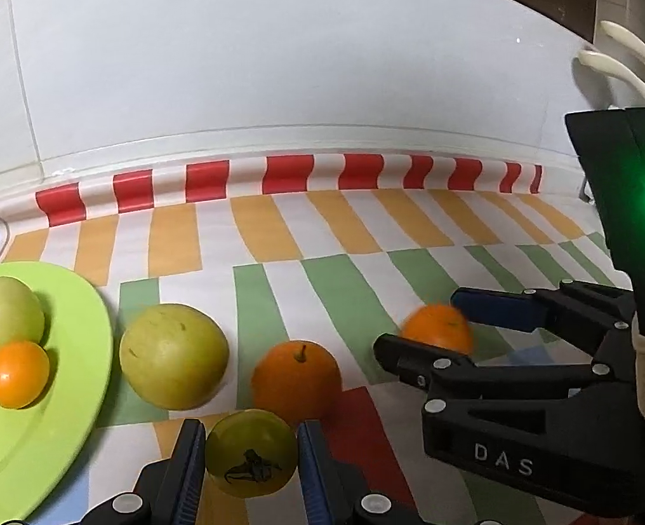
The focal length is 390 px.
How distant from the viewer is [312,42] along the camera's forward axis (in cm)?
31.8

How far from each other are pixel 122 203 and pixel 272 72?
0.588 ft

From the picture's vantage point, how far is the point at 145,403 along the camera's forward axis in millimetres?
166

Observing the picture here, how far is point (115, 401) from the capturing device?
163 mm

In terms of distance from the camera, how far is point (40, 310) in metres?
0.178

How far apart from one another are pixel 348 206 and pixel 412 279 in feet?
0.362

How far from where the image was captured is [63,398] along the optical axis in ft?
0.477

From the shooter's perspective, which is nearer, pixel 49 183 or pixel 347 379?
pixel 347 379

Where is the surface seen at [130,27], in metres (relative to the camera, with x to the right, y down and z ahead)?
(-0.144, -0.205, 0.254)

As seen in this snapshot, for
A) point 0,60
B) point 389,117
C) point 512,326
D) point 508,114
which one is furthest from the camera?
point 508,114

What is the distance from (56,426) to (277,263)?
0.588ft

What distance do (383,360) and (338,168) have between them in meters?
0.235

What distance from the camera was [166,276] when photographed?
0.818 ft

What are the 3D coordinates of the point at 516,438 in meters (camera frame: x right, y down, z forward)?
(0.057, 0.046, 0.093)

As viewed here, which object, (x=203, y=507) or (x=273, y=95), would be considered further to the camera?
(x=273, y=95)

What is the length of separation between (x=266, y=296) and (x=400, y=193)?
0.706 ft

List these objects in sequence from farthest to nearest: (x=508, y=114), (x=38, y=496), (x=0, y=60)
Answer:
(x=508, y=114)
(x=0, y=60)
(x=38, y=496)

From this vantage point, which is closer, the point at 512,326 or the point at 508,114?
the point at 512,326

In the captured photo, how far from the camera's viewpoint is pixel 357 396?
0.187 m

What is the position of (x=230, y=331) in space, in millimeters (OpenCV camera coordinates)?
(-52, 39, 215)

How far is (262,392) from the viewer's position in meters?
0.158

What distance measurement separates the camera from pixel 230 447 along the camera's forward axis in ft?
0.334

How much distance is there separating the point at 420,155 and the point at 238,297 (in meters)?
0.262
